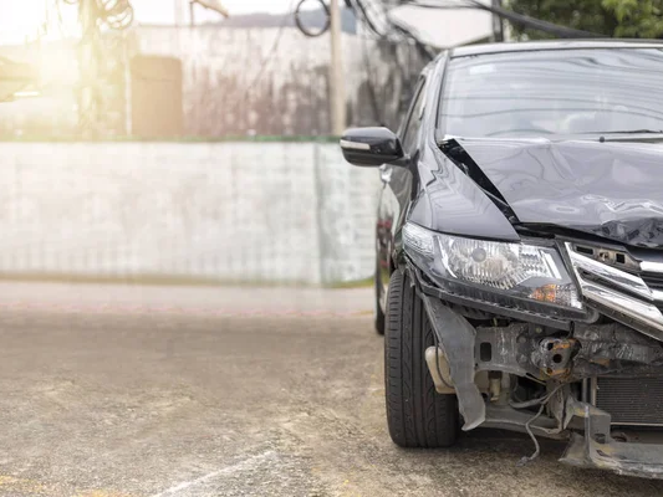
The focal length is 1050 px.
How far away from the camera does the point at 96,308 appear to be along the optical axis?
322 inches

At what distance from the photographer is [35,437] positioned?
4.28m

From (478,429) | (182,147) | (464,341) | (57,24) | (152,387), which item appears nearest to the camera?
(464,341)

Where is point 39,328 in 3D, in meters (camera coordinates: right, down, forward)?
(-1.99, 0.55, 7.14)

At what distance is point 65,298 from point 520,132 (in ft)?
17.5

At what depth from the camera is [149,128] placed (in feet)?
64.4

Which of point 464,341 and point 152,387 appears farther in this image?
point 152,387

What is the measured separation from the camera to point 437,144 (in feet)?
13.7

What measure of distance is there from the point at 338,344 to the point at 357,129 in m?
2.16

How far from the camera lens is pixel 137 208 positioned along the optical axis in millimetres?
9580

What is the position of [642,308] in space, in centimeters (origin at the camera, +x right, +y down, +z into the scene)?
(92, 18, 309)

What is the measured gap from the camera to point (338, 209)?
9703mm

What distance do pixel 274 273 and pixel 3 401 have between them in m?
4.83

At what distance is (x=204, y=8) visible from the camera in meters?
19.9

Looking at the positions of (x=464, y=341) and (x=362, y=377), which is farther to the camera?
(x=362, y=377)

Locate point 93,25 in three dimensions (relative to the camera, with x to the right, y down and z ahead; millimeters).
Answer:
(-3096, -2910, 13684)

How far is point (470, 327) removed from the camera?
3.33 meters

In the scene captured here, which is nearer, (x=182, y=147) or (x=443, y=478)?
(x=443, y=478)

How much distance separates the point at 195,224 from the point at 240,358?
3695 millimetres

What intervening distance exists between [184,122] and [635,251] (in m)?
17.6

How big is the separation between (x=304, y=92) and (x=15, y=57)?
9691mm

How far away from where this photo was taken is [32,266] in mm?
9577

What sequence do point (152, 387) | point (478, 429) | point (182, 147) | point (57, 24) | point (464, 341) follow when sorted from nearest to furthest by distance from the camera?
point (464, 341), point (478, 429), point (152, 387), point (182, 147), point (57, 24)
